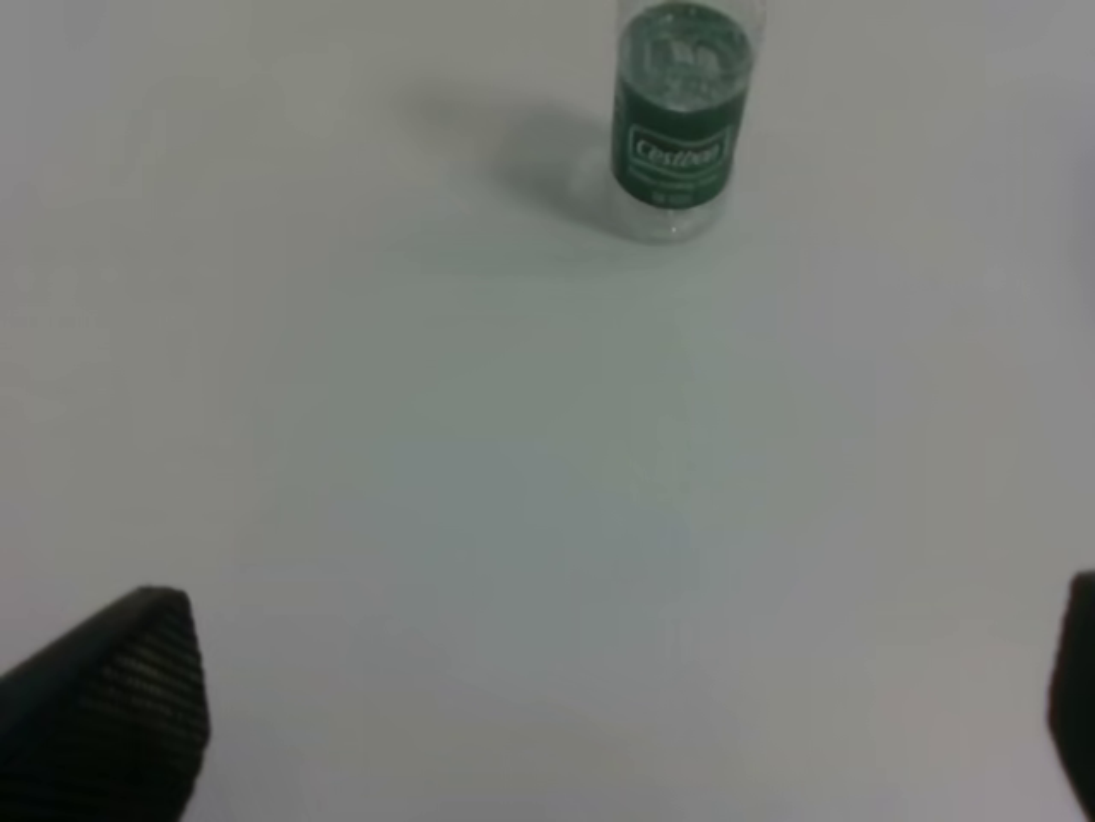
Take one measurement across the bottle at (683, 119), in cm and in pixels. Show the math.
Physical span ≈ 4.9 cm
Endpoints: (615, 116), (740, 123)
Span in the image = √((740 - 615)² + (123 - 116)²) = 125 px
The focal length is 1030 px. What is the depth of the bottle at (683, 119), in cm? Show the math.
Depth = focal length · physical span / span in the image = 1030 · 4.9 / 125 = 40.4 cm
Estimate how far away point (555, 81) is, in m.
0.509
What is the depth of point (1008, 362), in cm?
42.9
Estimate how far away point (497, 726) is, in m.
0.346
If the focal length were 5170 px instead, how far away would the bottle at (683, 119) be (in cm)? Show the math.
Depth = focal length · physical span / span in the image = 5170 · 4.9 / 125 = 202.7 cm
